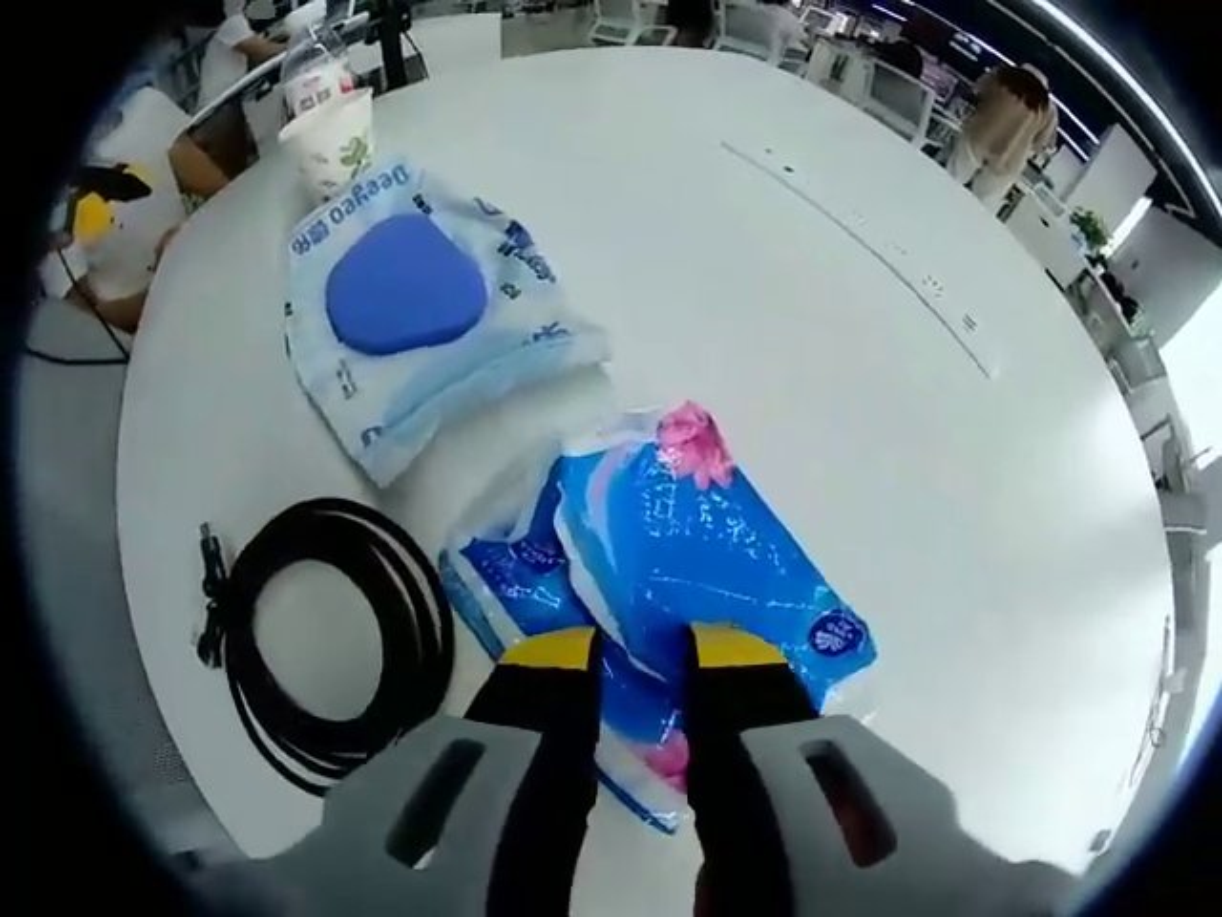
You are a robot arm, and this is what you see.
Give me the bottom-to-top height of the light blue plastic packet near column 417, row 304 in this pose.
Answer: I'd say 2.8 cm.
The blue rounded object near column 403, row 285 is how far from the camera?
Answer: The depth is 15.6 cm.
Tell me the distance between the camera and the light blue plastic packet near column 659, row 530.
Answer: Looks like 11.2 cm.
